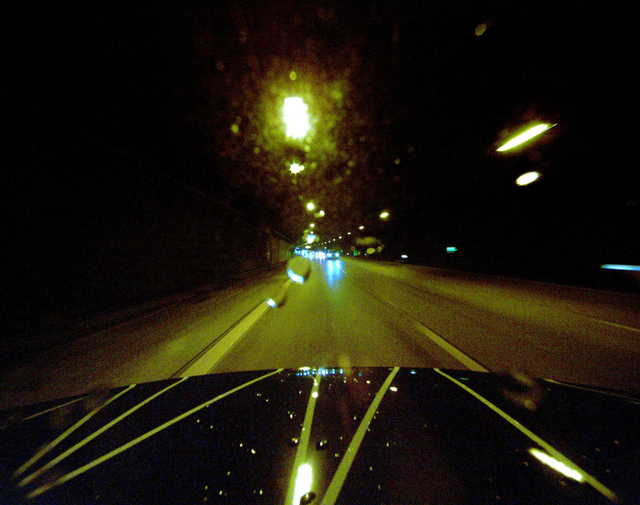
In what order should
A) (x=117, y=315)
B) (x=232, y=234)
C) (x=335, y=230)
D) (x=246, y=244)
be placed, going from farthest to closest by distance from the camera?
(x=335, y=230)
(x=246, y=244)
(x=232, y=234)
(x=117, y=315)

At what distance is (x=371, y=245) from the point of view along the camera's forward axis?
143ft

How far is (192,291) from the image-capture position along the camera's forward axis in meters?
9.30

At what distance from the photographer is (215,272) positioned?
11446 mm

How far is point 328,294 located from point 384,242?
29.1 metres

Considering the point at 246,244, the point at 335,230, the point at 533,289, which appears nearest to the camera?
the point at 533,289

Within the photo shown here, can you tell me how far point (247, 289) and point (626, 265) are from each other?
1458 centimetres

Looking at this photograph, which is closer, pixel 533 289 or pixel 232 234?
pixel 533 289

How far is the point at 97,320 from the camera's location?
17.7 feet

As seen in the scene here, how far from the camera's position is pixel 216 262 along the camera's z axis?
1157 centimetres

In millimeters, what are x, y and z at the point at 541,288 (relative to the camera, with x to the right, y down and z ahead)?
(8568, 1309, 8750)

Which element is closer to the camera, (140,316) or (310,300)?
(140,316)

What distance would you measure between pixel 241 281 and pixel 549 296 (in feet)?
43.8

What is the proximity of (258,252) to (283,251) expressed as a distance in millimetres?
15549

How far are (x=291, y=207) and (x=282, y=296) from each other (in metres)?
13.6

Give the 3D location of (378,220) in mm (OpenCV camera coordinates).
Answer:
(7036, -4221, 27477)

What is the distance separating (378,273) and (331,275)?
3288 millimetres

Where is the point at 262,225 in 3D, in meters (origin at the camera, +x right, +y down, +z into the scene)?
(-5.13, -2.64, 19.68)

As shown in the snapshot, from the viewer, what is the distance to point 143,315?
5949mm

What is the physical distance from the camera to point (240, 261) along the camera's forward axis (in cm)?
1516

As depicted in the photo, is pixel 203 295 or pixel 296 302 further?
pixel 203 295

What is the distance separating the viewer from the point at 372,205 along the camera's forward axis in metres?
19.7

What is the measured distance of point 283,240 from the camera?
35032 mm
